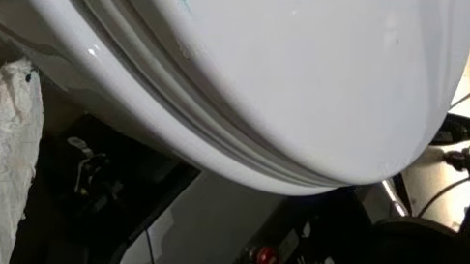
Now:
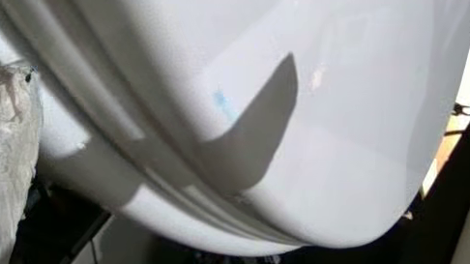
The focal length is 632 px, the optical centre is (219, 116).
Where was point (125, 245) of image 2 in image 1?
[180, 247]
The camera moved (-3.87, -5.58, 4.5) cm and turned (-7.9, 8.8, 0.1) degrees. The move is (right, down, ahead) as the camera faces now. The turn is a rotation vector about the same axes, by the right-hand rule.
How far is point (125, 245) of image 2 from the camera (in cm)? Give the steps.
Match in image 1: (180, 247)
Lens distortion: small
Corrected for the turn = (180, 247) rotated by (7.9, -8.8, -0.1) degrees = (83, 160)
Shift in y = 160 − 245 = -85 px
Pixels from centre = 160 − 116 = 44 px
Depth = (focal length × move down − pixels from centre × move ahead) ÷ shift = (632 × (-5.58) − 44 × 4.5) ÷ (-85) = (-3526.56 − 198) ÷ (-85) = -3724.56 ÷ (-85) = 43.8 cm
